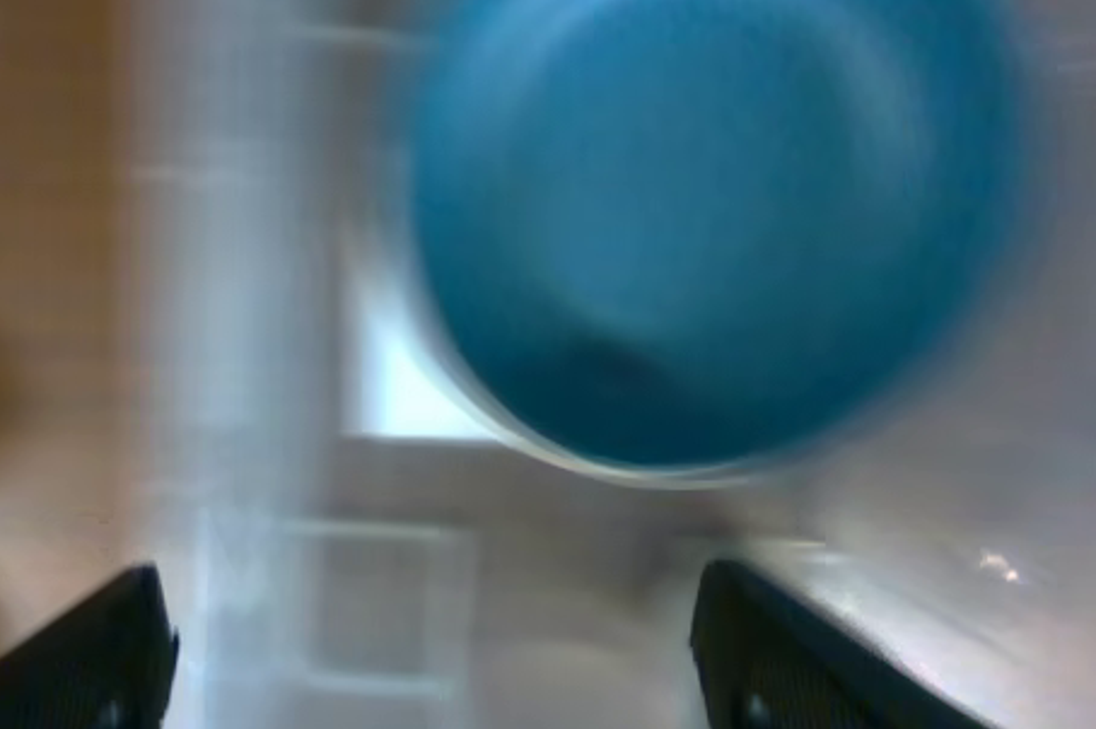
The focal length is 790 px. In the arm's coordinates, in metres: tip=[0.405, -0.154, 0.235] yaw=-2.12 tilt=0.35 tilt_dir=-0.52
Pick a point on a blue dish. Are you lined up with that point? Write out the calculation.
Blue dish: pixel (715, 105)
Spot straight below the gripper: (445, 361)
Error right in the image ≈ 0.101 m
Error up in the image ≈ 0.096 m
Image right, in the arm's axes = (cos(yaw), sin(yaw)) = (cos(-2.12), sin(-2.12)) = (-0.522, -0.853)
Image up, in the arm's axes = (-sin(yaw), cos(yaw)) = (0.853, -0.522)
Move = error right × image right + error up × image up = 0.101 × (-0.522, -0.853) + 0.096 × (0.853, -0.522) = (0.029, -0.136) m
Target = tip + move = (0.405, -0.154) + (0.029, -0.136) = (0.434, -0.290) m
Distance to move = √(0.029² + (-0.136)²) = 0.139 m
Lined up (within 0.02 m)? 0.139 ≥ 0.02, so no
